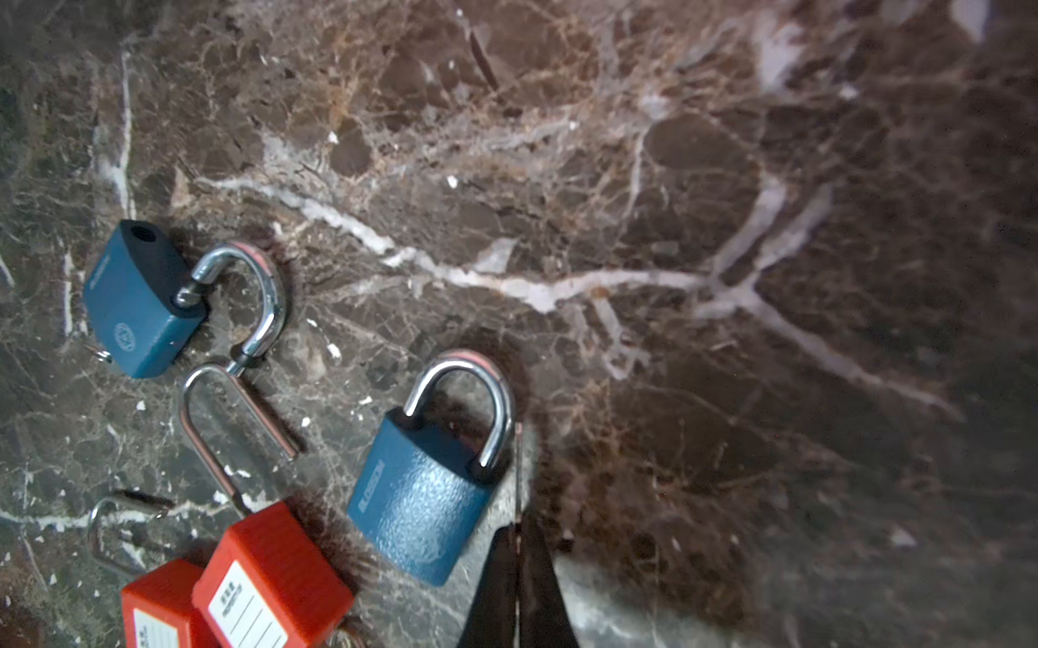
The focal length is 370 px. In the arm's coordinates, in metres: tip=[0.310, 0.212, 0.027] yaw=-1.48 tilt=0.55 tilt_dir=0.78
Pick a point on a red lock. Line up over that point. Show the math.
Red lock: pixel (272, 597)
Where the gripper would land: (526, 515)
Gap right in the picture ~ -0.080 m
Gap up in the picture ~ -0.030 m
Picture right, in the arm's axes = (cos(yaw), sin(yaw)) = (cos(-1.48), sin(-1.48)) = (0.091, -0.996)
Picture up, in the arm's axes = (-sin(yaw), cos(yaw)) = (0.996, 0.091)
Move = gap right * picture right + gap up * picture up = -0.080 * (0.091, -0.996) + (-0.030) * (0.996, 0.091) = (-0.037, 0.077) m
New position = tip + move = (0.310, 0.212) + (-0.037, 0.077) = (0.273, 0.289) m
Length of the move = sqrt((-0.037)**2 + 0.077**2) = 0.085 m
Lined up already (within 0.02 m)? 0.085 >= 0.02, so no
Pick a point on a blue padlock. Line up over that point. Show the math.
Blue padlock: pixel (423, 491)
Where the gripper would land: (526, 515)
Gap right in the picture ~ -0.024 m
Gap up in the picture ~ 0.009 m
Picture right, in the arm's axes = (cos(yaw), sin(yaw)) = (cos(-1.48), sin(-1.48)) = (0.091, -0.996)
Picture up, in the arm's axes = (-sin(yaw), cos(yaw)) = (0.996, 0.091)
Move = gap right * picture right + gap up * picture up = -0.024 * (0.091, -0.996) + 0.009 * (0.996, 0.091) = (0.007, 0.025) m
New position = tip + move = (0.310, 0.212) + (0.007, 0.025) = (0.317, 0.237) m
Length of the move = sqrt(0.007**2 + 0.025**2) = 0.026 m
Lined up already (within 0.02 m)? 0.026 >= 0.02, so no
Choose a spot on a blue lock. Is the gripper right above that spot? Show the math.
Blue lock: pixel (142, 327)
Where the gripper would land: (526, 515)
Gap right in the picture ~ -0.145 m
Gap up in the picture ~ 0.051 m
Picture right, in the arm's axes = (cos(yaw), sin(yaw)) = (cos(-1.48), sin(-1.48)) = (0.091, -0.996)
Picture up, in the arm's axes = (-sin(yaw), cos(yaw)) = (0.996, 0.091)
Move = gap right * picture right + gap up * picture up = -0.145 * (0.091, -0.996) + 0.051 * (0.996, 0.091) = (0.038, 0.149) m
New position = tip + move = (0.310, 0.212) + (0.038, 0.149) = (0.348, 0.361) m
Length of the move = sqrt(0.038**2 + 0.149**2) = 0.154 m
Lined up (within 0.02 m)? 0.154 >= 0.02, so no
